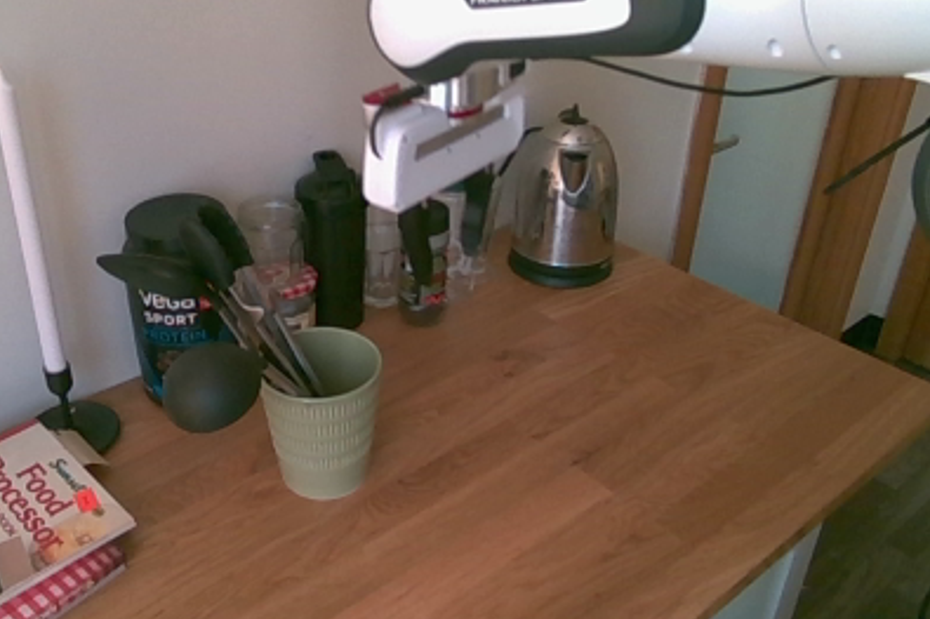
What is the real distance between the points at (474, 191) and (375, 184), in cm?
13.9
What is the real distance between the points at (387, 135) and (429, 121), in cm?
4.5
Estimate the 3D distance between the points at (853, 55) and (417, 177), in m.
0.370
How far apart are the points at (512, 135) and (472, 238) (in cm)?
10.4
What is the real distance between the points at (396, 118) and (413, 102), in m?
0.027
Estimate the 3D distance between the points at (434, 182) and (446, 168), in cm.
1.8
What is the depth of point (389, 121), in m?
0.755
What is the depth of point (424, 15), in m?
0.613
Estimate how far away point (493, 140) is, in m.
0.853
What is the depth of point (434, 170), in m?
0.799
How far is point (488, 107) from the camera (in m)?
0.831
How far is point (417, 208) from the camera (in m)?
0.811
